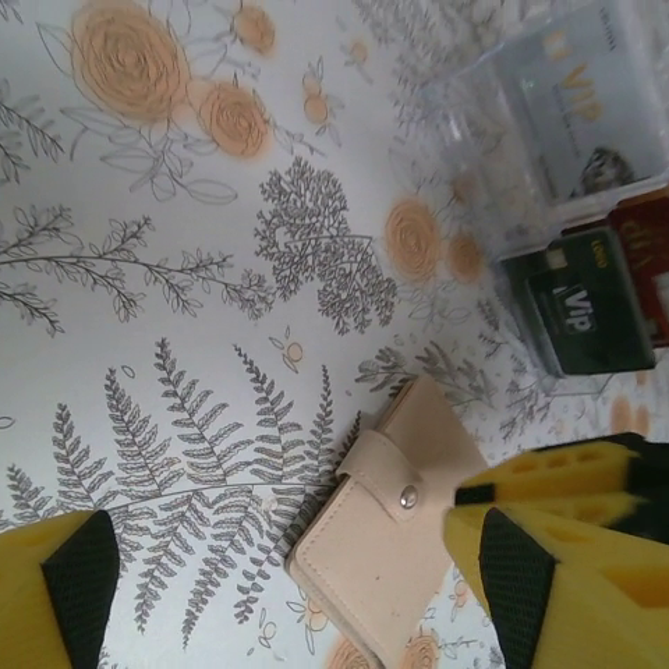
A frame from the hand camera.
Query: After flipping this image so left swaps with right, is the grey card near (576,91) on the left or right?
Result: Left.
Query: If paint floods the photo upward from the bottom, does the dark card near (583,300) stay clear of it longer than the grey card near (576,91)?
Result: No.
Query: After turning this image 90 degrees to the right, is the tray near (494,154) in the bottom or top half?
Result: Bottom.
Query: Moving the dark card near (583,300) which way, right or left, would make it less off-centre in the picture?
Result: Left.
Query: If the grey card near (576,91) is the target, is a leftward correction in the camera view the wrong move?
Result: Yes.
